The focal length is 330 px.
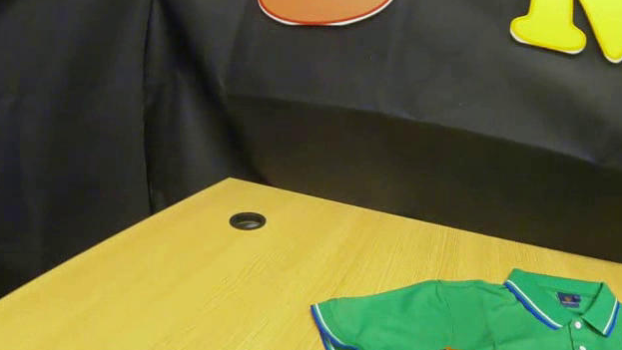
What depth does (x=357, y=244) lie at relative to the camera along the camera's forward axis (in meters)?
0.384

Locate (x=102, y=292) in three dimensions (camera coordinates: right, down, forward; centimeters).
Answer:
(-22.2, 12.8, 25.9)

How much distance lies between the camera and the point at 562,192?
0.346 m

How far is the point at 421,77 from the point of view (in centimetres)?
39.6

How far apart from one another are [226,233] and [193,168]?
0.889 feet

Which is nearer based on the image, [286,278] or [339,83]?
[286,278]

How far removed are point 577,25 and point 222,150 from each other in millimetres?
628

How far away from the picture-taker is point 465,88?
1.228ft

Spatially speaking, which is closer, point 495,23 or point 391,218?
point 495,23

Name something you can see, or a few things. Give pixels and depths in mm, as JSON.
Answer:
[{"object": "pale wood-grain table", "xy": [136, 318], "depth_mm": 235}]

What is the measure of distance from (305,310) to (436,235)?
0.238 meters

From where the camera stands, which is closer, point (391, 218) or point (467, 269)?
point (467, 269)

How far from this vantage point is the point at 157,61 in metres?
0.550

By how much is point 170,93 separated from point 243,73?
179mm

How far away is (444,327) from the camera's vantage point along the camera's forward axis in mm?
240

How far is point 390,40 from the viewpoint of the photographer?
400mm

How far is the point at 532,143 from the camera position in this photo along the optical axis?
0.350 m

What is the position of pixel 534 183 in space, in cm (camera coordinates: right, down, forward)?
(30.6, 0.8, 36.3)
